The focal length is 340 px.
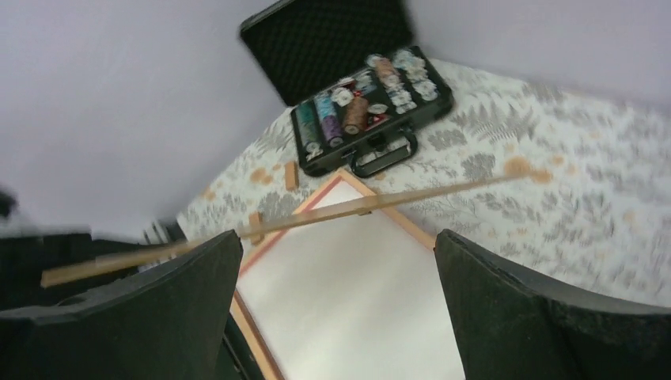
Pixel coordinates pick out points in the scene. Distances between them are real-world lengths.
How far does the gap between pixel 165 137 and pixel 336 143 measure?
0.44 metres

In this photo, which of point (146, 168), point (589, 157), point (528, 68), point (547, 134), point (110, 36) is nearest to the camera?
point (589, 157)

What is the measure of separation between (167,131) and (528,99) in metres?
0.79

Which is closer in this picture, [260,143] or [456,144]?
[456,144]

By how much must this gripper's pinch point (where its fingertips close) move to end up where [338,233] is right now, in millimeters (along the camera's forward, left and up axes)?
(490, 0, -55)

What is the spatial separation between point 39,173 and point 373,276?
2.374ft

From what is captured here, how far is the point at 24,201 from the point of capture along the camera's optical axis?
715 millimetres

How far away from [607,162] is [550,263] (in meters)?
0.18

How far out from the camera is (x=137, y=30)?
70.1 centimetres

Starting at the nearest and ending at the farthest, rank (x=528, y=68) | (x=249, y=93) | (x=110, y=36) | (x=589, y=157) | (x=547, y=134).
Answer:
(x=589, y=157)
(x=547, y=134)
(x=528, y=68)
(x=110, y=36)
(x=249, y=93)

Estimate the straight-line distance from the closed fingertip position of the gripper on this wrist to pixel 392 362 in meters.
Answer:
0.40

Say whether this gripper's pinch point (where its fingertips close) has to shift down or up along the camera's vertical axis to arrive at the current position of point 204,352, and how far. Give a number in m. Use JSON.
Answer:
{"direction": "down", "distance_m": 0.033}

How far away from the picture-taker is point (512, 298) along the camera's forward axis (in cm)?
8.2

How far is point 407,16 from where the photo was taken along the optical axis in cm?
73.0

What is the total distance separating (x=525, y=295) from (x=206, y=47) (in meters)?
0.88

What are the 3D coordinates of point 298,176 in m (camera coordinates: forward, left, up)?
(0.770, 0.090, 0.040)

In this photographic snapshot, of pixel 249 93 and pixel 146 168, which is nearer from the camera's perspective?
pixel 146 168

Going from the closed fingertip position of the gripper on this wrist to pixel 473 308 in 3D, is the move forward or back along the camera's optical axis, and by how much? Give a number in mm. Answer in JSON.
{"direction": "back", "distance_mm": 43}

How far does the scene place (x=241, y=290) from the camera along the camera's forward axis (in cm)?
66.1

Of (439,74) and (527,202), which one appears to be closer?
(527,202)

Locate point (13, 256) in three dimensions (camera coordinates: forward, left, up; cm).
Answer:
(23.7, 22.8, -4.4)

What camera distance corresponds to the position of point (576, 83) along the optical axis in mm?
583

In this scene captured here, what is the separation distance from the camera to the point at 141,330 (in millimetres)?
75

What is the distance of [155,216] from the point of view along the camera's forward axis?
907mm

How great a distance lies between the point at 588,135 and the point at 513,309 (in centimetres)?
59.1

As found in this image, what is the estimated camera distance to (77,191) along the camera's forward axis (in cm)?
76.7

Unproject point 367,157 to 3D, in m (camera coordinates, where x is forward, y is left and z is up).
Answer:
(0.693, -0.058, 0.073)
